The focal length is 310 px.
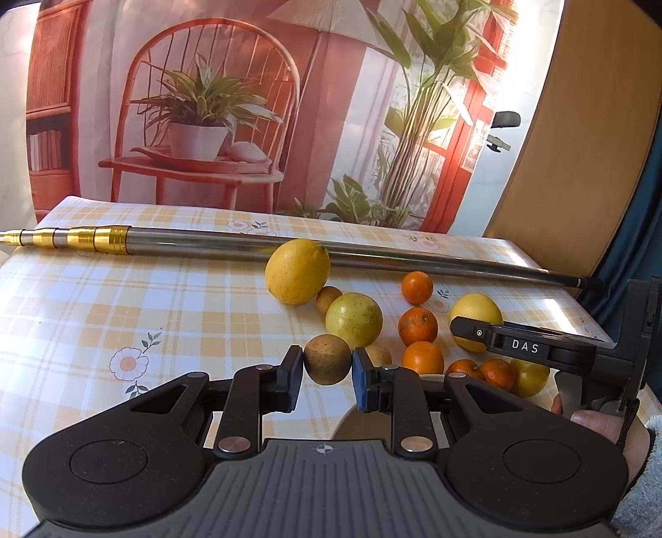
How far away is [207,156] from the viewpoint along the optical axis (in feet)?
2.09

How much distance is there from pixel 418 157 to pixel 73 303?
763 mm

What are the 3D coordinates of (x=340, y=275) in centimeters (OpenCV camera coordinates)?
(1.8, -0.5, 34.9)

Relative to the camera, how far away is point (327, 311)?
25.9 cm

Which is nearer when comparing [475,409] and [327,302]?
[475,409]

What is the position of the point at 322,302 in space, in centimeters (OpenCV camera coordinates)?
(-0.2, 2.0, 27.9)

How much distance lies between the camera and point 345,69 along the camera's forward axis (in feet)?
1.85

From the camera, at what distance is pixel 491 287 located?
0.42m

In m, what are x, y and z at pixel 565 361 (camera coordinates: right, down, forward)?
(0.166, 0.056, 0.161)

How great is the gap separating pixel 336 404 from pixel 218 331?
0.362ft

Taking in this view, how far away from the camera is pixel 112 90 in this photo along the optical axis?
47.4 cm

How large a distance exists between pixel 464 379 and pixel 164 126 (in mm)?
731

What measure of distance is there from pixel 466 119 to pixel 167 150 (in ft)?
2.44

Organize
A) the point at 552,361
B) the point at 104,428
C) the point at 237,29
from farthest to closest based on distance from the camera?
1. the point at 237,29
2. the point at 552,361
3. the point at 104,428

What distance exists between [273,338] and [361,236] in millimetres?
245

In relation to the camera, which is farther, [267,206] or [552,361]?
[267,206]

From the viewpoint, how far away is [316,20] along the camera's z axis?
48.2 centimetres

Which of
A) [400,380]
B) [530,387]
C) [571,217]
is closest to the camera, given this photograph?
[400,380]

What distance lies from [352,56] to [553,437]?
0.72 metres

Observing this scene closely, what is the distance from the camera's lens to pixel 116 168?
593 millimetres

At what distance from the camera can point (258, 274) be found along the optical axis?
1.025ft

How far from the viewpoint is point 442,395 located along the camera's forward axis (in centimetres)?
8.9

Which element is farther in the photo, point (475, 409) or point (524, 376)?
point (524, 376)
